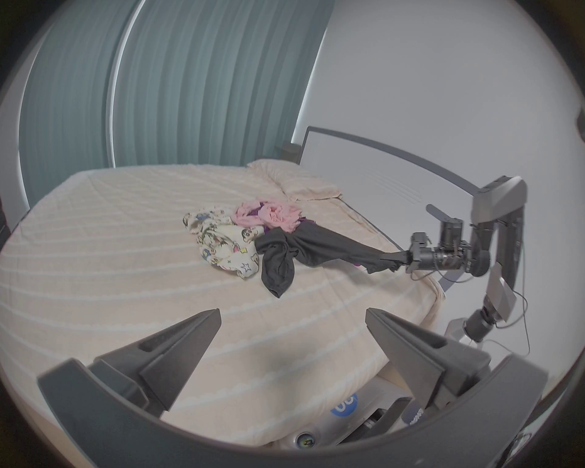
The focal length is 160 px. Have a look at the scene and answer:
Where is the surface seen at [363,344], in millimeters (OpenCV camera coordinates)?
(169, 262, 310)

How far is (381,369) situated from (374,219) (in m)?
0.737

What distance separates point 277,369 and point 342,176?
1061 millimetres

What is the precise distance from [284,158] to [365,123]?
931 millimetres

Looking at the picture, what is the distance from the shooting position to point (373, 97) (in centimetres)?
72.8

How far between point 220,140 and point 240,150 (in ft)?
0.710

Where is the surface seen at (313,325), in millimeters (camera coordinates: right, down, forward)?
(48, 210, 331)

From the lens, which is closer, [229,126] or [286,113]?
[229,126]

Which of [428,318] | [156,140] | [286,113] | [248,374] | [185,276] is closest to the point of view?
[248,374]

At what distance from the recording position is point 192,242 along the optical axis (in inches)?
17.17

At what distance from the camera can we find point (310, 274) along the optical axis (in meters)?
0.464

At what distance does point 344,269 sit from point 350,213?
0.515m

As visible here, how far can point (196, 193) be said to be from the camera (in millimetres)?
682

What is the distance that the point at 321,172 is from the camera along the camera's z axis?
1.175 meters

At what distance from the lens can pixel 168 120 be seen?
0.950m

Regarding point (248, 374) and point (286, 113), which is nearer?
point (248, 374)

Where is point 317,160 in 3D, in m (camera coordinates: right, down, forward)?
(0.202, -0.591, 1.199)

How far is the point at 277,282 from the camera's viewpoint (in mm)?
395

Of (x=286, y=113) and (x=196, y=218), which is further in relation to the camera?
(x=286, y=113)

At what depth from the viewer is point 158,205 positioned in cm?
53.1

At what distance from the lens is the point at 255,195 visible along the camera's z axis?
2.629 feet

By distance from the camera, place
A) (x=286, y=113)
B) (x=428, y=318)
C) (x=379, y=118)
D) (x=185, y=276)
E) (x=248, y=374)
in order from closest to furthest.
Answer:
(x=248, y=374) < (x=185, y=276) < (x=428, y=318) < (x=379, y=118) < (x=286, y=113)

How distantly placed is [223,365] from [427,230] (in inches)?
33.96
